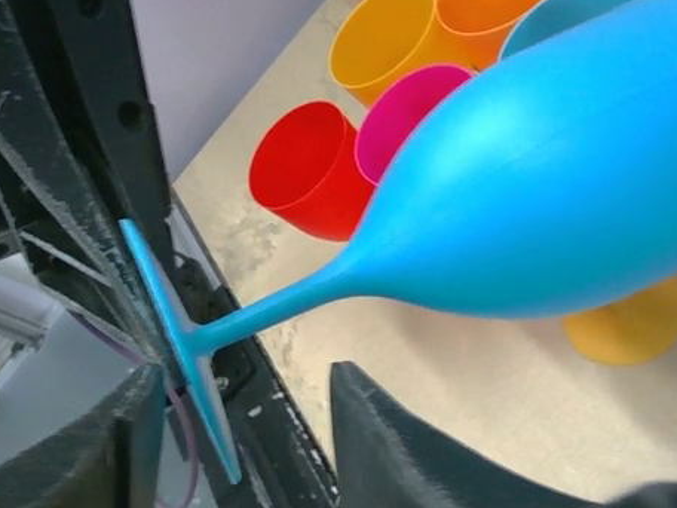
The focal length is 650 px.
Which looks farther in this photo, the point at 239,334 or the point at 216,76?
the point at 216,76

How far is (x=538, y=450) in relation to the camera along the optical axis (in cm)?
43.2

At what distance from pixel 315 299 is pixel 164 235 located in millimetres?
57

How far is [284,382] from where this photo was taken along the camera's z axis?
1.931ft

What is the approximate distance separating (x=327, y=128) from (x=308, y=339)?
0.691 feet

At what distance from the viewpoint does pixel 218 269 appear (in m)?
0.722

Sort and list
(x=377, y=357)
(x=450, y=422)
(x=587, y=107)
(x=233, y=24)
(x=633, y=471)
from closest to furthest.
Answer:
1. (x=587, y=107)
2. (x=633, y=471)
3. (x=450, y=422)
4. (x=377, y=357)
5. (x=233, y=24)

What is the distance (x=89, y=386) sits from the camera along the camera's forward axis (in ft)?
2.477

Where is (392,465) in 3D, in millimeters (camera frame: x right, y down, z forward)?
(7, 28, 86)

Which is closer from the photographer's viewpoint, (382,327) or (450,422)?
(450,422)

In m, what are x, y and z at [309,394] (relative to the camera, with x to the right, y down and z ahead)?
(-0.026, 0.124, 0.565)

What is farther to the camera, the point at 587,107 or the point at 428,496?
the point at 587,107

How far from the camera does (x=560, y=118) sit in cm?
16.5

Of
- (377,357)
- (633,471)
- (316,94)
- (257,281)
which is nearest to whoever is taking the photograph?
(633,471)

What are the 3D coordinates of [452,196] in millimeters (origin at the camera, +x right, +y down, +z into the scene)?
(28, -14, 168)

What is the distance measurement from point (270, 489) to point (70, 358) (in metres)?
0.414

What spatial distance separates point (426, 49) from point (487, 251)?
0.927 ft

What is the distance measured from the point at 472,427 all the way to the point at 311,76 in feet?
1.526

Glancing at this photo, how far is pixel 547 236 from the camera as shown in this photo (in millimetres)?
166

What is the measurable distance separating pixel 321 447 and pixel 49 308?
555 millimetres

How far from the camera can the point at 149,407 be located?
4.60 inches

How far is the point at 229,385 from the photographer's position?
0.612 m

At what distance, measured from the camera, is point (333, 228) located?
0.456 metres
